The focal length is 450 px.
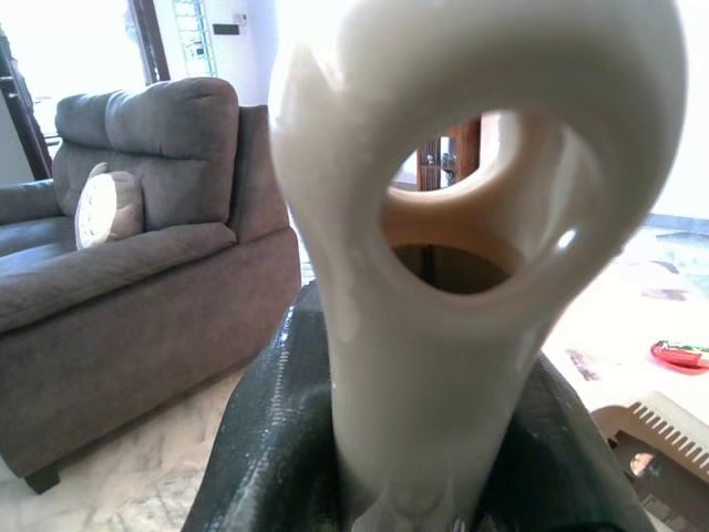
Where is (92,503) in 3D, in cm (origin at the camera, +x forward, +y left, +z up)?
(97.0, 57.4, -52.0)

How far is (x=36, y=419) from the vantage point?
90.6 centimetres

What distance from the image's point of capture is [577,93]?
5.3cm

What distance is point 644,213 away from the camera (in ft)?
0.201

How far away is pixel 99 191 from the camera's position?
1.145m

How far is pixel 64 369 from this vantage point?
0.914 meters

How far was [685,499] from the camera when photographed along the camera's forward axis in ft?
1.439

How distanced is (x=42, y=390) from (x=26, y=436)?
0.101 meters

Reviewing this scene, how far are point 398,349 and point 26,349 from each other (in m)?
1.024

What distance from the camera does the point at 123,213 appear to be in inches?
44.21

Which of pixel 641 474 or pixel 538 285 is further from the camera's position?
pixel 641 474

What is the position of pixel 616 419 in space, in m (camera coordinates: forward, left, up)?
(0.467, -0.268, -0.163)

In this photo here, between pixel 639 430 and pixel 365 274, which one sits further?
pixel 639 430

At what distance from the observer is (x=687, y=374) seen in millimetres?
1172

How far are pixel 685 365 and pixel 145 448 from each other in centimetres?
140.8

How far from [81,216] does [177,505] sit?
74.3cm

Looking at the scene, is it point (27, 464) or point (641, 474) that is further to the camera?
point (27, 464)

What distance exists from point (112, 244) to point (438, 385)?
3.568ft

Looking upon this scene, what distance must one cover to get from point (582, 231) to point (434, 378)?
2.8 centimetres

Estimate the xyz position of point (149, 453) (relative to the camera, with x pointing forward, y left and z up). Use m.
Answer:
(1.083, 0.505, -0.461)

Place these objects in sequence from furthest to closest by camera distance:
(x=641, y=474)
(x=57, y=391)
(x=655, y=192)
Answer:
(x=57, y=391) > (x=641, y=474) > (x=655, y=192)

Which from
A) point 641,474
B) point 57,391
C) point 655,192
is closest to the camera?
point 655,192

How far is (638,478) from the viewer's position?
1.498ft
